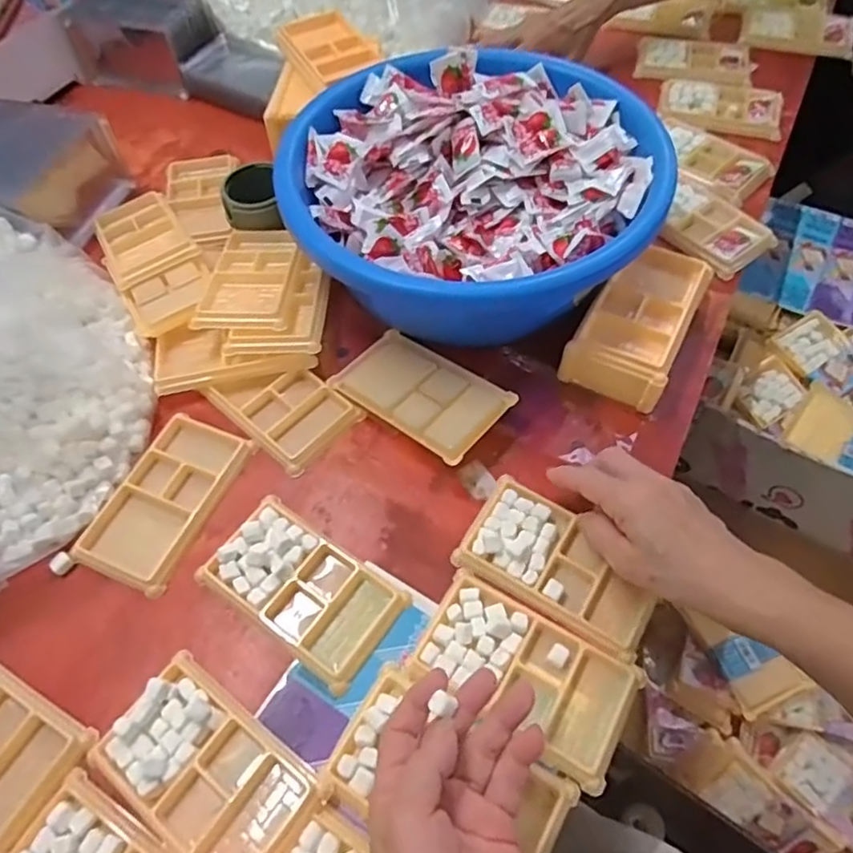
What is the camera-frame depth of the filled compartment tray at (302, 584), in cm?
44.5
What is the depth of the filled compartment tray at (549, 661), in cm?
41.0
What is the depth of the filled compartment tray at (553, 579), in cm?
44.8
